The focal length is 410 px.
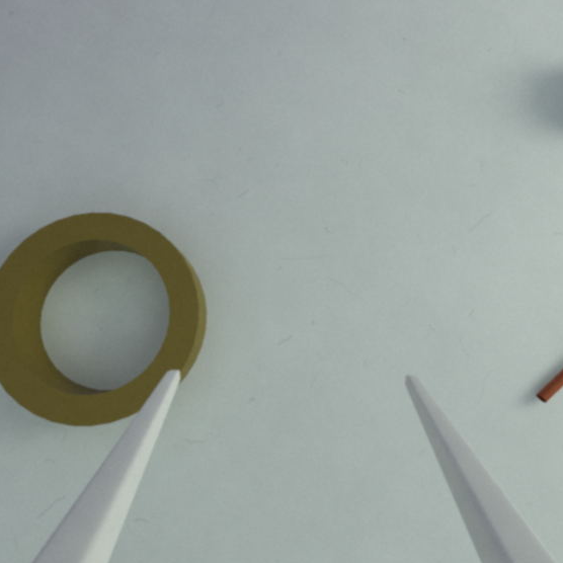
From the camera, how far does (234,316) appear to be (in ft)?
0.737

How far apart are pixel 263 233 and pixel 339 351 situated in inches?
3.09

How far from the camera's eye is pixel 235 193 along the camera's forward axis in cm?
23.6

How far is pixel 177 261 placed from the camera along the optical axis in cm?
20.5

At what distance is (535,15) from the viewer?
25.8 centimetres

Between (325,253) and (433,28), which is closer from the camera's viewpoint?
(325,253)

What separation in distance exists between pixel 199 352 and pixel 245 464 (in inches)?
2.46

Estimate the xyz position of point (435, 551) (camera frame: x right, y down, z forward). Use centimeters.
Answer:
(7.8, 13.7, 20.7)

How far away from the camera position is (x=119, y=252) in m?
0.229

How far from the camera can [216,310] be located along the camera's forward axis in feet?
0.738

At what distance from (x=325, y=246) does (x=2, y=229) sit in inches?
7.19

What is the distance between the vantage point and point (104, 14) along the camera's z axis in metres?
0.254

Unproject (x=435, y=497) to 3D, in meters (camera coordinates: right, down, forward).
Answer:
(0.080, 0.112, 0.211)

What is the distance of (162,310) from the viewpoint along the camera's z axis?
0.225 m

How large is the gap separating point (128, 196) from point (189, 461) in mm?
149

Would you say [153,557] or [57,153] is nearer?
[153,557]

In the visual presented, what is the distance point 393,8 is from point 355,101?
0.226 ft

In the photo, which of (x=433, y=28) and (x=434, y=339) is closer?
(x=434, y=339)

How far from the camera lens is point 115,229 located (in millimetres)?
207

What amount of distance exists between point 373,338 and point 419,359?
0.028 meters

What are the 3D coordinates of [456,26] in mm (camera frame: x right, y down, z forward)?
(109, -159, 256)
